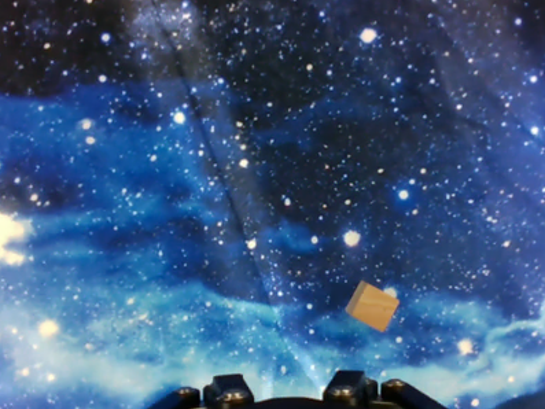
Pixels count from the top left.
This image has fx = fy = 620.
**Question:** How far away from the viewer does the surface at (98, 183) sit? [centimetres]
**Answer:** Approximately 33.7 centimetres

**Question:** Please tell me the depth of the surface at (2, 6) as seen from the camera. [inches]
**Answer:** Approximately 13.2 inches

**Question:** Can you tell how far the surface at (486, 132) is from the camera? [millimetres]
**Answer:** Approximately 345 millimetres

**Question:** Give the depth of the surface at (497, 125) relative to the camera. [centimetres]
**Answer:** Approximately 34.6 centimetres

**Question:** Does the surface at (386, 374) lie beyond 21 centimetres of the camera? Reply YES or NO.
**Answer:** YES

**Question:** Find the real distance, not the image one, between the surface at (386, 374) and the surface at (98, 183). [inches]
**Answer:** Approximately 7.4 inches

